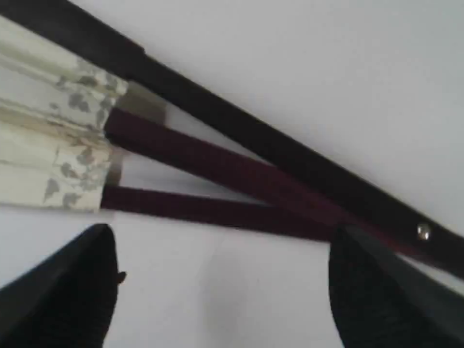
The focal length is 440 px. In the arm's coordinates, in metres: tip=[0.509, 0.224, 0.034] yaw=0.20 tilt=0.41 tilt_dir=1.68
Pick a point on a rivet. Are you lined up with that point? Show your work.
Rivet: pixel (424, 231)
Going straight down, the gripper lands at: (216, 232)
Error right in the image ~ 0.068 m
Error up in the image ~ 0.004 m
Image right, in the arm's axes = (cos(yaw), sin(yaw)) = (cos(0.20), sin(0.20)) = (0.980, 0.199)
Image up, in the arm's axes = (-sin(yaw), cos(yaw)) = (-0.199, 0.980)
Move = error right * image right + error up * image up = 0.068 * (0.980, 0.199) + 0.004 * (-0.199, 0.980) = (0.066, 0.017) m
New position = tip + move = (0.509, 0.224) + (0.066, 0.017) = (0.575, 0.241) m
Distance to move = sqrt(0.066**2 + 0.017**2) = 0.068 m
Lined up (within 0.02 m)? 0.068 >= 0.02, so no
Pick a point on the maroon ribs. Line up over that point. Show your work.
Maroon ribs: pixel (218, 169)
Going straight down, the gripper lands at: (216, 232)
Error right in the image ~ 0.000 m
Error up in the image ~ 0.024 m
Image right, in the arm's axes = (cos(yaw), sin(yaw)) = (cos(0.20), sin(0.20)) = (0.980, 0.199)
Image up, in the arm's axes = (-sin(yaw), cos(yaw)) = (-0.199, 0.980)
Move = error right * image right + error up * image up = 0.000 * (0.980, 0.199) + 0.024 * (-0.199, 0.980) = (-0.005, 0.024) m
New position = tip + move = (0.509, 0.224) + (-0.005, 0.024) = (0.504, 0.248) m
Distance to move = sqrt((-0.005)**2 + 0.024**2) = 0.025 m
Lined up to begin with (within 0.02 m)? 0.025 >= 0.02, so no
